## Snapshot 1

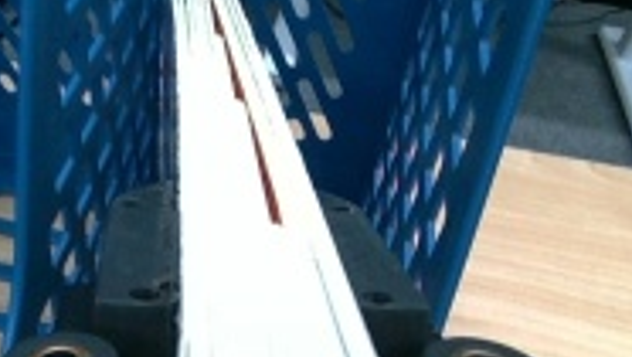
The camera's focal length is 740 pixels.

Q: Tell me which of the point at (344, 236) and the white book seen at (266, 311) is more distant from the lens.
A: The point at (344, 236)
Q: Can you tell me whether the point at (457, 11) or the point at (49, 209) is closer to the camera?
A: The point at (49, 209)
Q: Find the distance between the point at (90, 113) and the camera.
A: Approximately 17.2 centimeters
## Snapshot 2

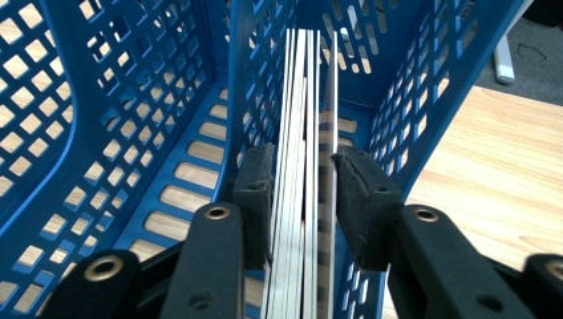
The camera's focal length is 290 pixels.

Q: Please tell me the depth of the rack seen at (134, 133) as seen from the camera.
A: Approximately 19.5 centimeters
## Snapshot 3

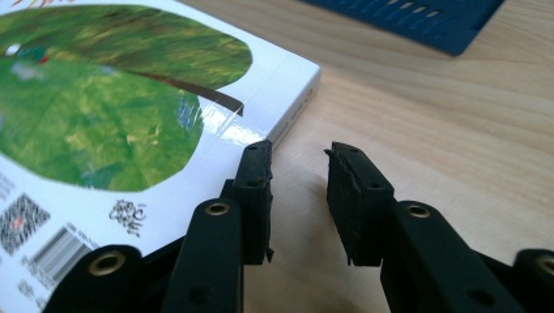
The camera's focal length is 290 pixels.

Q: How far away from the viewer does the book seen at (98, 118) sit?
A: Approximately 10.9 centimeters
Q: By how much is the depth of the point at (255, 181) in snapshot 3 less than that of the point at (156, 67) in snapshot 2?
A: 12.7 centimeters
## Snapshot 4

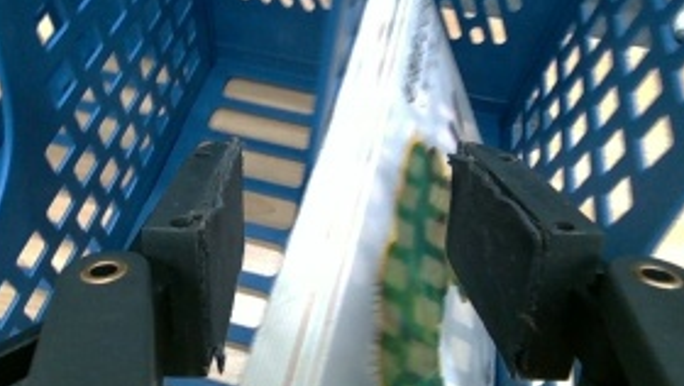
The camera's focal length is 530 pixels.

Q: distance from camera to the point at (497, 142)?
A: Approximately 28.2 centimeters
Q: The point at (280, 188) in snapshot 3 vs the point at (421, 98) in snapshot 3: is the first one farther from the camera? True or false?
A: False
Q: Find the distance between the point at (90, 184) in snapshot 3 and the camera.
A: Approximately 9.8 centimeters
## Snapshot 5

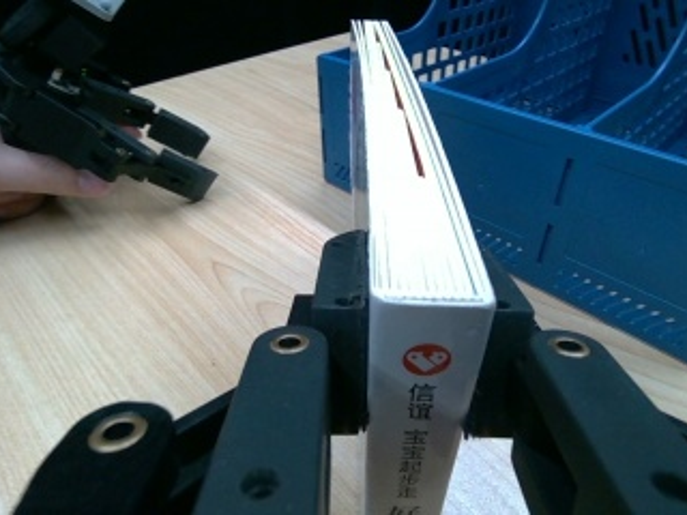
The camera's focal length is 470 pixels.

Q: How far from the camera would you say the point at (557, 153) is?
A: Approximately 20.4 centimeters
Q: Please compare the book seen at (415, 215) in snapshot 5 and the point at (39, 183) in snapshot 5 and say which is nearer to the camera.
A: The book seen at (415, 215) in snapshot 5
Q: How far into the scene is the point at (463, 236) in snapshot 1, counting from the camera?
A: Approximately 13.8 centimeters
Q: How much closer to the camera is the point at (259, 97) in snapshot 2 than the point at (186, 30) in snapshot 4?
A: 7.6 centimeters
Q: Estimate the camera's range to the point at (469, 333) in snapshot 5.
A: Approximately 6.7 centimeters
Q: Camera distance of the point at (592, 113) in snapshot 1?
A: Approximately 159.6 centimeters
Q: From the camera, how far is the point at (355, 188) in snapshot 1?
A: Approximately 29.1 centimeters
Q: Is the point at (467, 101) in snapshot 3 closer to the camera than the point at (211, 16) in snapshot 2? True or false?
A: True
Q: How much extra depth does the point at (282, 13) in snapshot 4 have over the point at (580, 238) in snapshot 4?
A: Approximately 18.5 centimeters
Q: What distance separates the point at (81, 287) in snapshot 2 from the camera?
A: Approximately 5.2 centimeters
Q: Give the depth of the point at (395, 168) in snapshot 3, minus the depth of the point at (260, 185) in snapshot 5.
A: -21.8 centimeters
